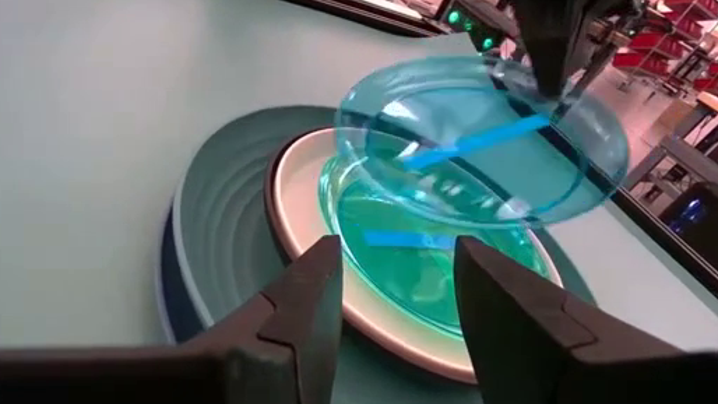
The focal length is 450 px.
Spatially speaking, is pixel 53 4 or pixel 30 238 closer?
pixel 30 238

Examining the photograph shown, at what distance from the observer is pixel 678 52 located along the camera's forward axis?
3.52m

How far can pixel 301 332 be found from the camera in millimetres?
62

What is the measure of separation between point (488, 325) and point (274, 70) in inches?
14.48

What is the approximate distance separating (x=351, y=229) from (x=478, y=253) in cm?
15.4

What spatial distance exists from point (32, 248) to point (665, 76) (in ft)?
14.41

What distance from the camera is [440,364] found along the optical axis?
0.634ft

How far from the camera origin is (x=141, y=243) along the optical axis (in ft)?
0.71

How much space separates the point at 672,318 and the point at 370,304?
326mm

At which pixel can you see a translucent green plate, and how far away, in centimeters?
(422, 262), 25.4 centimeters

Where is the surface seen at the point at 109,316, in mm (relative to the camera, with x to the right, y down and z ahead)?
(-101, 46, 186)

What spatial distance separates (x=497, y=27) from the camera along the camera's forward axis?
3.54 m

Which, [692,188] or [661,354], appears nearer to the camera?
[661,354]

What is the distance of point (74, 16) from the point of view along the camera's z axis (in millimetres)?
340

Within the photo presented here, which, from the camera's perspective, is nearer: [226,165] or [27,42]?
[226,165]

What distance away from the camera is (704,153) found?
263.5 cm

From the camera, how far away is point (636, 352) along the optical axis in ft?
0.19

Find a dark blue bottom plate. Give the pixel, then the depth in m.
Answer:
[171,288], 0.192 m

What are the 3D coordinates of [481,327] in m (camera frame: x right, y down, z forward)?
(0.024, 0.025, 0.091)
